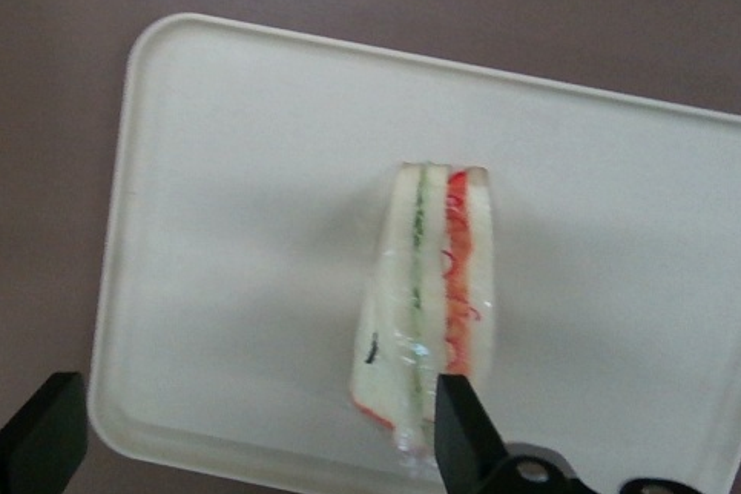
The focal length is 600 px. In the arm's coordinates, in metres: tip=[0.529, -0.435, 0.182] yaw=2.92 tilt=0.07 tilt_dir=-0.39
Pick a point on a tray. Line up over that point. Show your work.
Tray: pixel (244, 275)
Where the gripper would land: (308, 235)
Gap right in the image ≈ -0.037 m
Gap up in the image ≈ -0.025 m
Image right, in the arm's axes = (cos(yaw), sin(yaw)) = (cos(2.92), sin(2.92)) = (-0.976, 0.220)
Image up, in the arm's axes = (-sin(yaw), cos(yaw)) = (-0.220, -0.976)
Move = gap right × image right + gap up × image up = -0.037 × (-0.976, 0.220) + (-0.025) × (-0.220, -0.976) = (0.042, 0.016) m
New position = tip + move = (0.529, -0.435) + (0.042, 0.016) = (0.571, -0.419) m
Length of the move = √(0.042² + 0.016²) = 0.045 m
Lined up before the move (within 0.02 m)? 0.045 ≥ 0.02, so no
